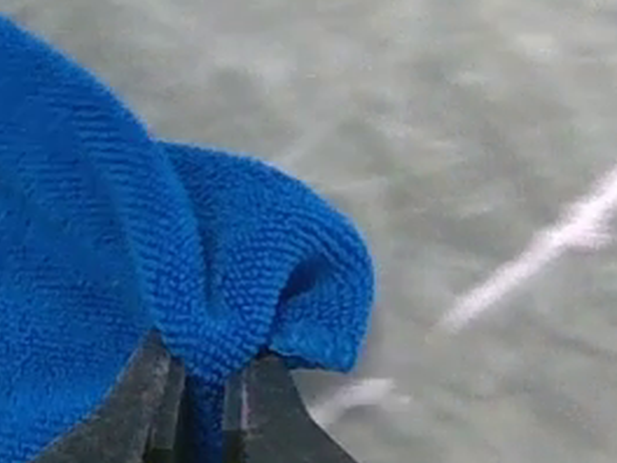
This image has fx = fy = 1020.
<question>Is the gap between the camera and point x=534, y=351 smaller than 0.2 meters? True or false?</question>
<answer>true</answer>
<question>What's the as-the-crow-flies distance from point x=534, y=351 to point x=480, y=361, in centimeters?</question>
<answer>0.8</answer>
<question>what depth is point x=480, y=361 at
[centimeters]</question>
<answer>15.8</answer>
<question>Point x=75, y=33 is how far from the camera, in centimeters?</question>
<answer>15.9</answer>
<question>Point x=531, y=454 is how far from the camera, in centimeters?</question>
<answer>15.8</answer>
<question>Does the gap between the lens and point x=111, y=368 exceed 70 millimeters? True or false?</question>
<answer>true</answer>
